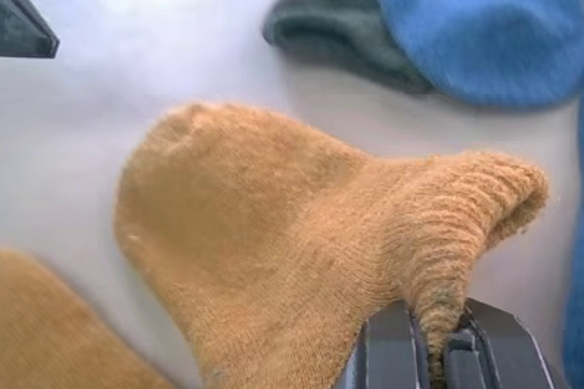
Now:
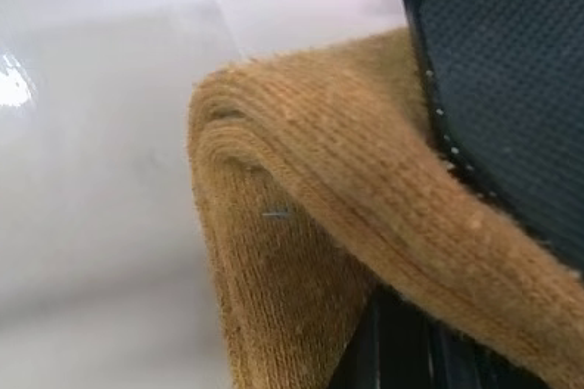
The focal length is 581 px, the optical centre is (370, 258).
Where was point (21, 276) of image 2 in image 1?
out of view
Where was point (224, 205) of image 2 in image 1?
moved
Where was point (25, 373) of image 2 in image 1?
out of view
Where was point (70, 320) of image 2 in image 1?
out of view
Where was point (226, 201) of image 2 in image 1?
moved
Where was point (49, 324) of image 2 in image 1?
out of view
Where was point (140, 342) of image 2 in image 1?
out of view
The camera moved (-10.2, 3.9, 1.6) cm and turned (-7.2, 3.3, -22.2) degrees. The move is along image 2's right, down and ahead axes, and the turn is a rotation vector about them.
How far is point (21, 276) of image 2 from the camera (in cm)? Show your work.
Match in image 1: out of view, so can't triangulate
Depth ≈ 10.4 cm
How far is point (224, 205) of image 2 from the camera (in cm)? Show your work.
Match in image 1: it moved, so can't triangulate
Depth ≈ 8.4 cm
